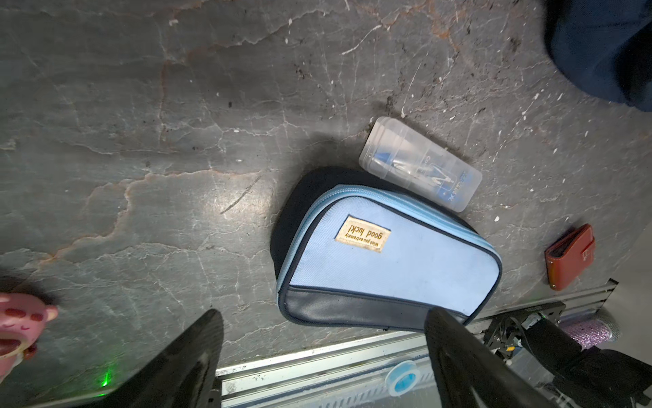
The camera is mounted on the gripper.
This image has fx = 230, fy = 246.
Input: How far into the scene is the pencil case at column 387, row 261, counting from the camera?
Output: roughly 7.3 in
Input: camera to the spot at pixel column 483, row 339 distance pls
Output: roughly 15.3 in
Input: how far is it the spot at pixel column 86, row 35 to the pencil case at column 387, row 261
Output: roughly 8.7 in
